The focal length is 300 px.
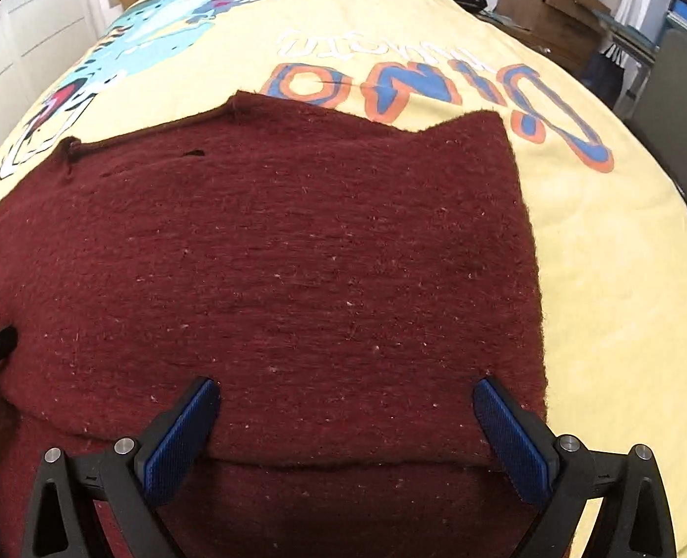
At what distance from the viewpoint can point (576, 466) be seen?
48mm

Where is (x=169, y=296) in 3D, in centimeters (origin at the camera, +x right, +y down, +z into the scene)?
(-7.7, 0.7, 11.8)

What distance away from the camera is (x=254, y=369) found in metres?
0.105

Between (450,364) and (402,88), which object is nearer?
(450,364)

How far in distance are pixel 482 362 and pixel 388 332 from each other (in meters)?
0.038

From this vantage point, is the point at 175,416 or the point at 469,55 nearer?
the point at 175,416

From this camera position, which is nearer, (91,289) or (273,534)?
(273,534)

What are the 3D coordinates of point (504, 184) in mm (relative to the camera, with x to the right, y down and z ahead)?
(75, -45, 123)

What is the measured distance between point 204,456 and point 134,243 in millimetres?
110

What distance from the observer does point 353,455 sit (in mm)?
92

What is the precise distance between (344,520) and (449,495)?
39 mm

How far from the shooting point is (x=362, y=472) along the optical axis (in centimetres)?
9.0

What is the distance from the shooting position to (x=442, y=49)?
30.1 centimetres

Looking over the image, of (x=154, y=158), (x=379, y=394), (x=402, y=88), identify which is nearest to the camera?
(x=379, y=394)

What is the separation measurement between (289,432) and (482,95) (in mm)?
294

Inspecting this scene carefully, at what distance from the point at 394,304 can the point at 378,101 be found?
0.168 m

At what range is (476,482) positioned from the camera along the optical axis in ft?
0.284

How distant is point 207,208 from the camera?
0.139 m

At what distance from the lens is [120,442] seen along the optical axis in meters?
0.060

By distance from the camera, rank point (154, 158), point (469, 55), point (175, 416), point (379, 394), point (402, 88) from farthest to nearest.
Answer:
point (469, 55)
point (402, 88)
point (154, 158)
point (379, 394)
point (175, 416)

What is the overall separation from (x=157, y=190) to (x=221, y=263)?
0.227 ft

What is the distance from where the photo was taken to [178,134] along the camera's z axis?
170mm

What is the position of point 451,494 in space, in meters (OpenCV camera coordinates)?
(0.039, 0.078, 0.085)
